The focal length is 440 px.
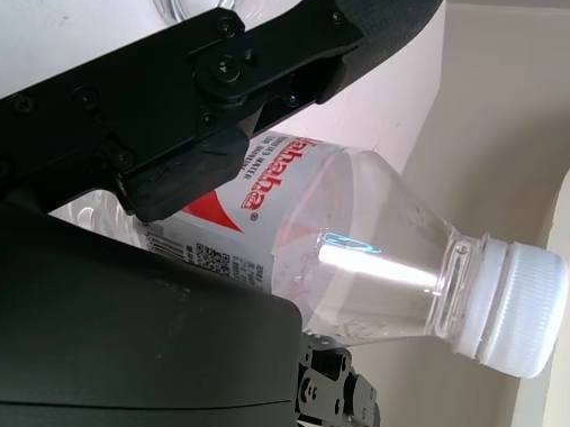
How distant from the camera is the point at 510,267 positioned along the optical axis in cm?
11.1

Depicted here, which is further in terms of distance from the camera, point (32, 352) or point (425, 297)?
point (425, 297)

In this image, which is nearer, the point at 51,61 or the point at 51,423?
the point at 51,423

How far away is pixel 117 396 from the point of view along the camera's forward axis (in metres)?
0.061

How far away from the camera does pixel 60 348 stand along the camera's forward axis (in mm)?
55

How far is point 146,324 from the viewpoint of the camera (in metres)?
0.065

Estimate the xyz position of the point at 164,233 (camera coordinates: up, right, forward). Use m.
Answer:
(-0.005, -0.034, 0.123)

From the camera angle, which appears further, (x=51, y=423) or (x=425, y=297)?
(x=425, y=297)

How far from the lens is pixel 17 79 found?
14.7cm

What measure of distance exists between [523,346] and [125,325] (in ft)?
0.306

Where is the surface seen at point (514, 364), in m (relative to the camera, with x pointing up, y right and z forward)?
(-0.037, 0.056, 0.110)

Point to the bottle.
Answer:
(353, 260)

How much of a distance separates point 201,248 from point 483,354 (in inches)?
3.01

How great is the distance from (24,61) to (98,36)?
33 mm

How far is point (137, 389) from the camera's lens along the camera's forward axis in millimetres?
64

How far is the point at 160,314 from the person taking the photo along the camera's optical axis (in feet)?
0.221

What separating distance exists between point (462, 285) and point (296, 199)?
1.86 inches

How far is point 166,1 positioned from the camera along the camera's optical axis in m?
0.191
